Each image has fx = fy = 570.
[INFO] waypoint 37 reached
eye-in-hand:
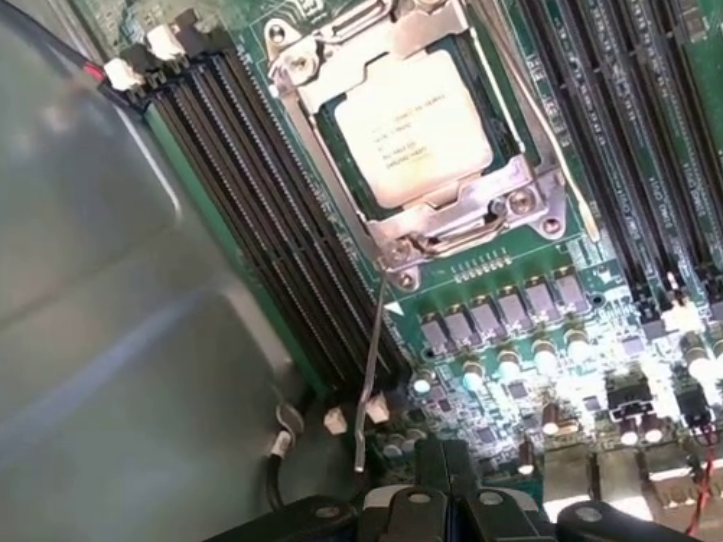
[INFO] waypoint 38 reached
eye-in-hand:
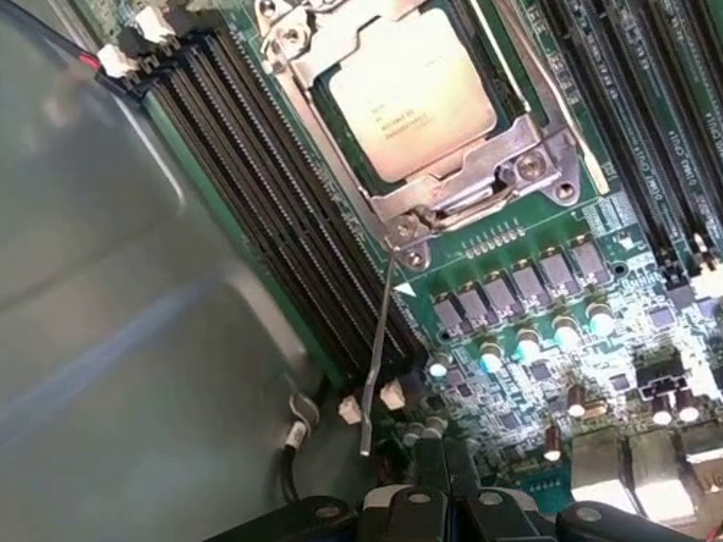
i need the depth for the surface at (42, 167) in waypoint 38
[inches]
6.9in.
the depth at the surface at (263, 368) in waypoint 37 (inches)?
9.3in.
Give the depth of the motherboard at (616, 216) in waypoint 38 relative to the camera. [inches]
6.9in.
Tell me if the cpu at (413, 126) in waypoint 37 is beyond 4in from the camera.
Yes.
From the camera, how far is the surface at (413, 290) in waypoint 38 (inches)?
8.3in.
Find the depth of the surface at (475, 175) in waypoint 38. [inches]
7.0in.
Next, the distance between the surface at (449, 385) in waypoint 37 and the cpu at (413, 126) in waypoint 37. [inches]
4.2in.
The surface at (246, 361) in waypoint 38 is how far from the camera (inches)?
8.5in.
